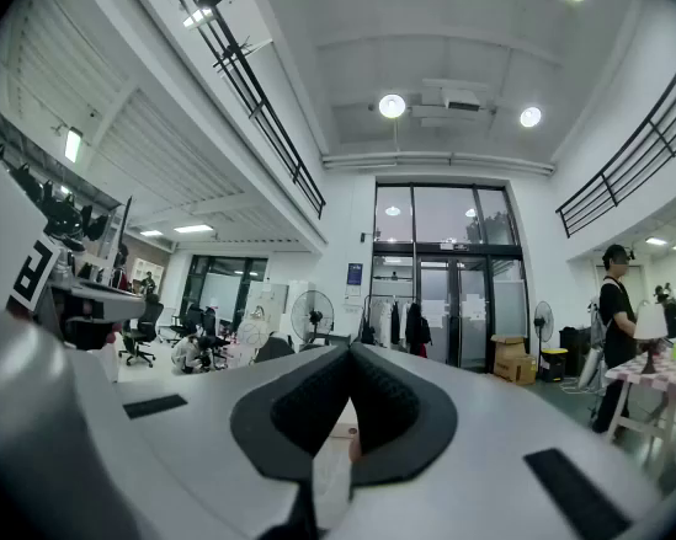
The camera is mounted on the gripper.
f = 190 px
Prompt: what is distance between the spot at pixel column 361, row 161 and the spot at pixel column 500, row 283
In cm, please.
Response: approximately 430.8 cm

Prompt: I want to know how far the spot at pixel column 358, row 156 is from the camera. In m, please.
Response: approximately 3.940 m

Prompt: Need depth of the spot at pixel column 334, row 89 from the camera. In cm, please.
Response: approximately 304.4 cm

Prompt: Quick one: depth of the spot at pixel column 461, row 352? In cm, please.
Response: approximately 312.8 cm

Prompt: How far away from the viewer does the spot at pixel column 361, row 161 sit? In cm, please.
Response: approximately 406.0 cm

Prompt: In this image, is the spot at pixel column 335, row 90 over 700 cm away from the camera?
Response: no

